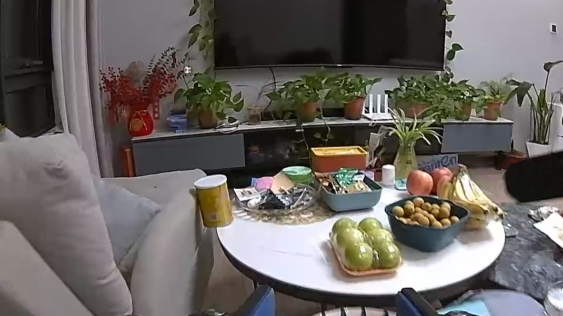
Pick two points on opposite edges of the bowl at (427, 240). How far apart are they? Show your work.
Real span ≈ 19.1 cm
Edges: (384, 208), (459, 233)
Apparent span = √((459 - 384)² + (233 - 208)²) = 79 px
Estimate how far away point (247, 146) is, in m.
2.395
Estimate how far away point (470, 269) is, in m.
0.815
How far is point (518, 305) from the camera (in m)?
0.503
